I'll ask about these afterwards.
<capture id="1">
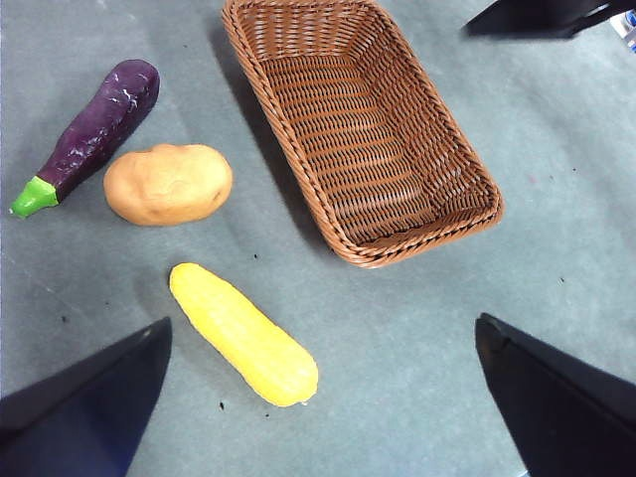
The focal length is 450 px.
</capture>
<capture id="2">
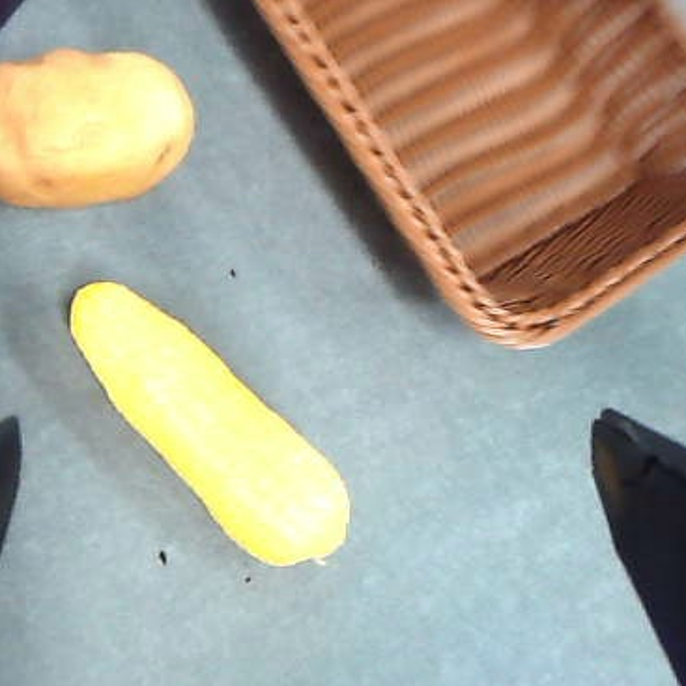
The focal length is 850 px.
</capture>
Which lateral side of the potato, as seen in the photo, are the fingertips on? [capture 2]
Right
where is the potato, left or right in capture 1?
Left
